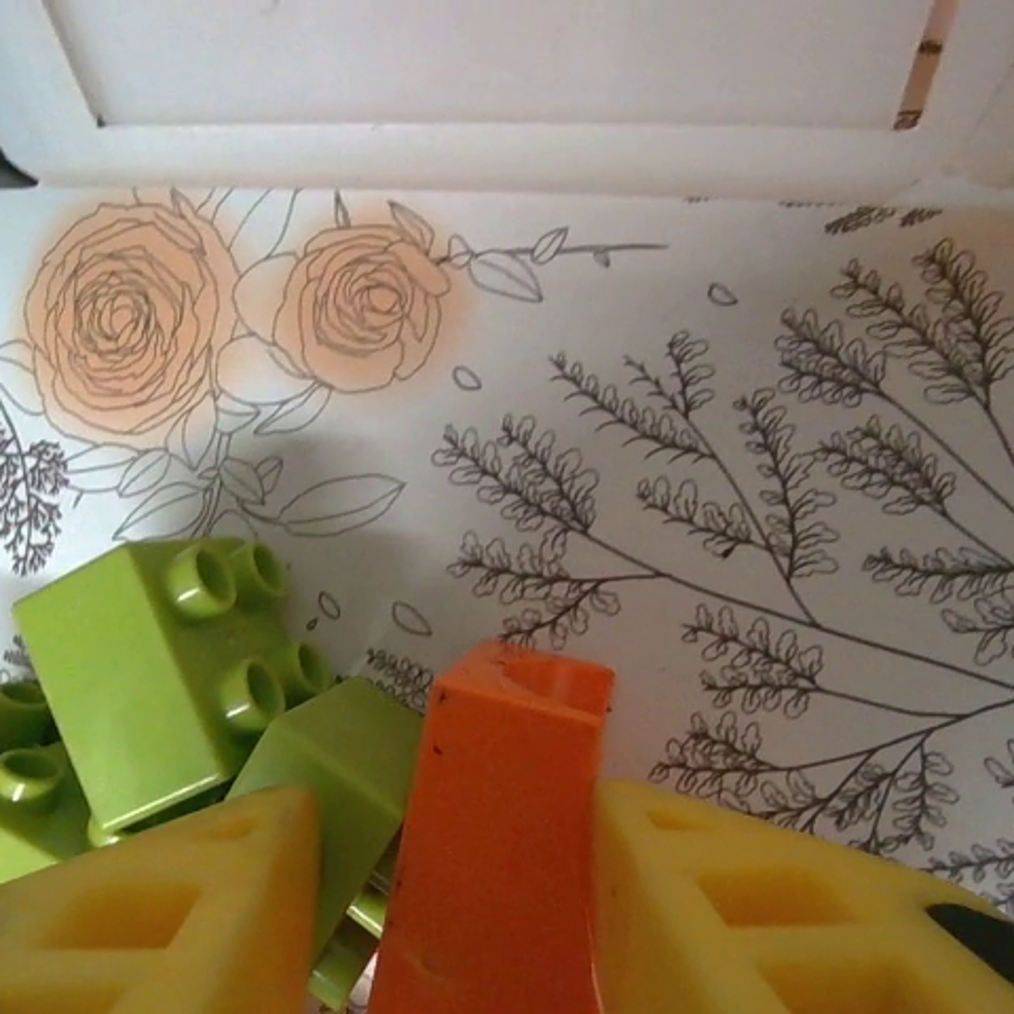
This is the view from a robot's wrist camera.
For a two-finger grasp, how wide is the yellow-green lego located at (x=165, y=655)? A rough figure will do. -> Roughly 0.03 meters
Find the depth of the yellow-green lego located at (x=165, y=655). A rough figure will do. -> Roughly 0.10 meters
